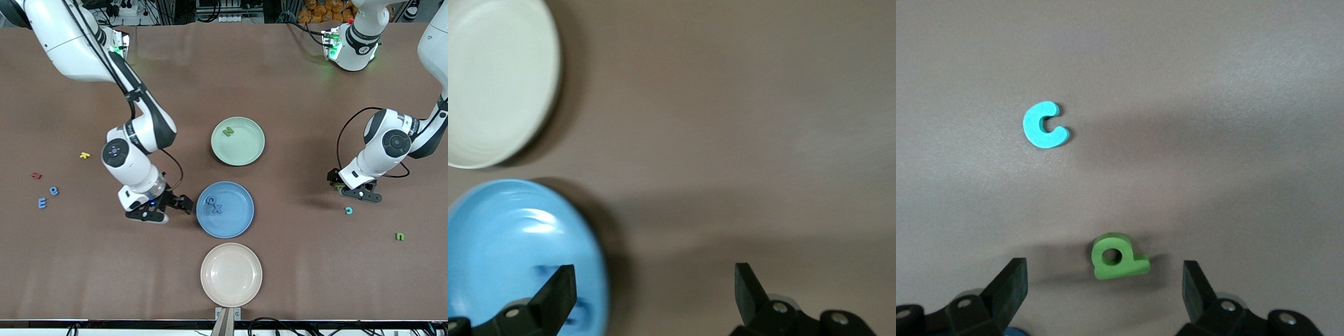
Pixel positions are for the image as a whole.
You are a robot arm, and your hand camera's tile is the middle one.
Question: Find: distance between gripper tips and the blue plate at (497, 232).
(A) 14.6 centimetres
(B) 21.2 centimetres
(C) 31.0 centimetres
(D) 45.2 centimetres
Answer: (B)

Question: To center the gripper's aim on the beige plate at (490, 76), which vertical direction in the camera picture?
(A) up
(B) down
Answer: (A)

Question: Say whether the beige plate at (490, 76) is left of the gripper.
(A) No
(B) Yes
Answer: (B)

